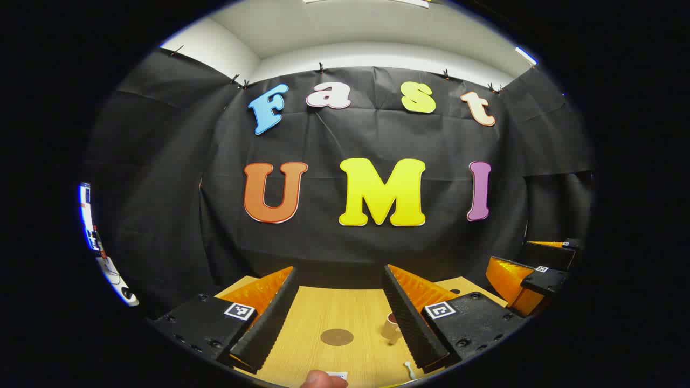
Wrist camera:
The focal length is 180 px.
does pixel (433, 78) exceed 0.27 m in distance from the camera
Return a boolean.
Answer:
True
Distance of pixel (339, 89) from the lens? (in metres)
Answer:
~0.695 m
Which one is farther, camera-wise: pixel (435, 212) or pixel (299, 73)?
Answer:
Pixel (299, 73)
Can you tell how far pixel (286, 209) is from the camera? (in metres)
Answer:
~0.618 m
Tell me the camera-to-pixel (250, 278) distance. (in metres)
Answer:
~0.560 m
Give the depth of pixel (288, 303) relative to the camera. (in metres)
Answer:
~0.102 m
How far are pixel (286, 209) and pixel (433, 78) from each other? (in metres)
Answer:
~1.089 m
